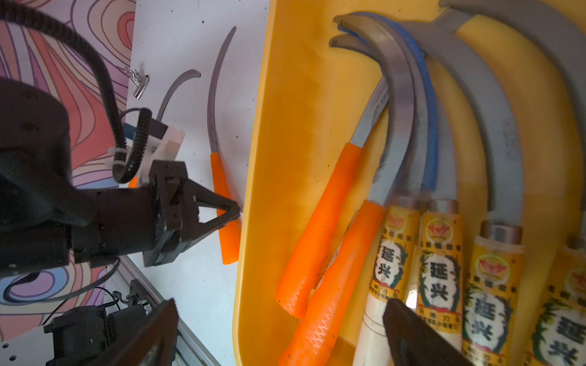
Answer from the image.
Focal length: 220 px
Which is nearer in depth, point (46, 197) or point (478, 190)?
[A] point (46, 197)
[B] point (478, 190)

A

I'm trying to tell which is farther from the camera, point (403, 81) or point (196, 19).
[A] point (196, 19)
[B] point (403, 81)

A

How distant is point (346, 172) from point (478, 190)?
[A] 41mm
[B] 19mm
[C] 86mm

C

